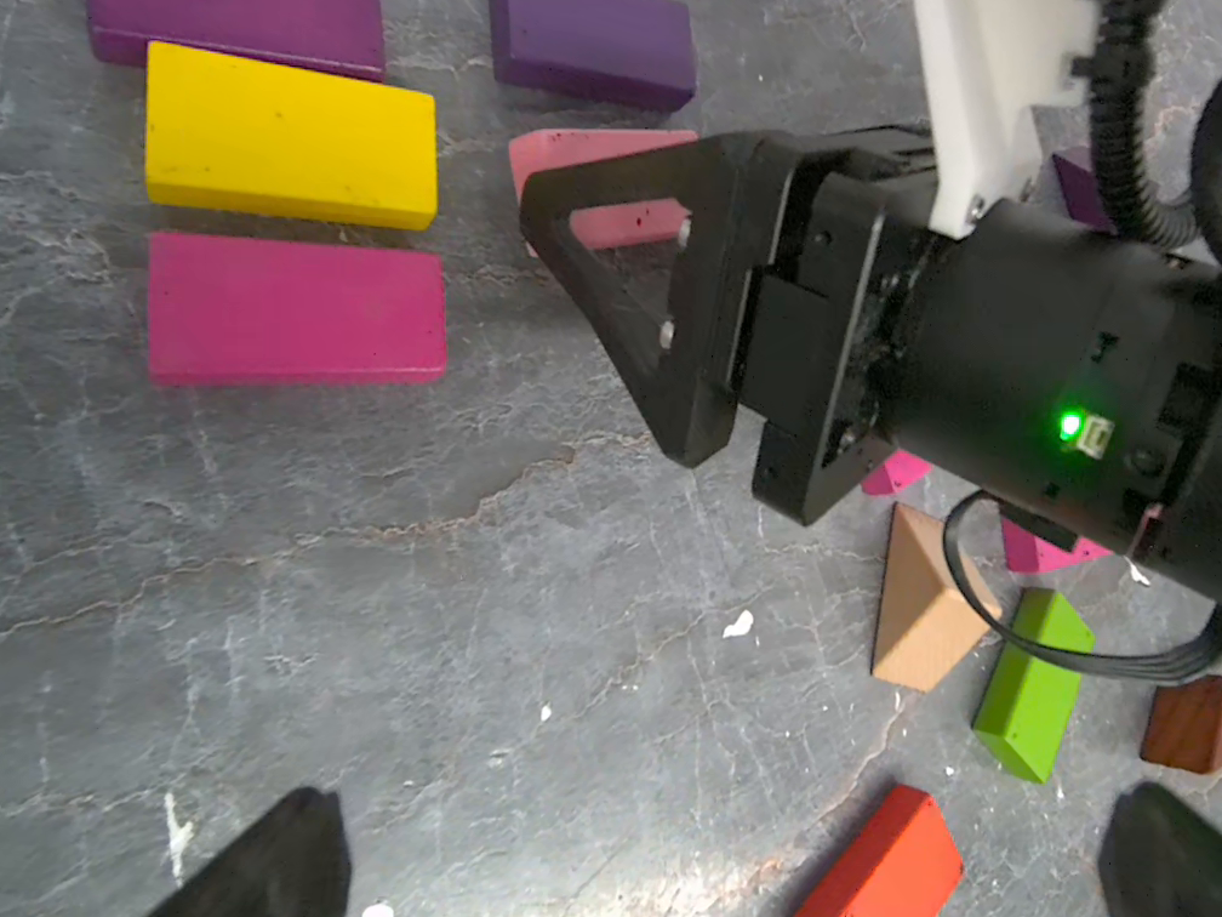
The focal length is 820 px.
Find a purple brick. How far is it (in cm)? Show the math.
Position in the image: (586, 35)
Opposite edges: (491, 16), (693, 54)
Apparent span = √((693 - 491)² + (54 - 16)²) = 206 px
Actual span ≈ 6.2 cm
Depth = focal length · actual span / apparent span = 820 · 6.2 / 206 = 24.7 cm
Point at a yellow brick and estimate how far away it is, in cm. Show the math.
Position in the image: (262, 136)
Opposite edges: (283, 215), (298, 68)
Apparent span = √((298 - 283)² + (215 - 68)²) = 148 px
Actual span ≈ 3.3 cm
Depth = focal length · actual span / apparent span = 820 · 3.3 / 148 = 18.3 cm
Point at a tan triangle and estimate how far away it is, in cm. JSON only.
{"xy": [934, 627], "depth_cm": 27.0}
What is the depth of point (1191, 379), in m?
0.137
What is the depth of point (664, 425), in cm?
17.2
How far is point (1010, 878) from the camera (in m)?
0.298
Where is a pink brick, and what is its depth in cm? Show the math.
Position in the image: (255, 308)
Opposite edges: (297, 243), (297, 382)
Apparent span = 382 - 243 = 139 px
Actual span ≈ 3.0 cm
Depth = focal length · actual span / apparent span = 820 · 3.0 / 139 = 17.7 cm
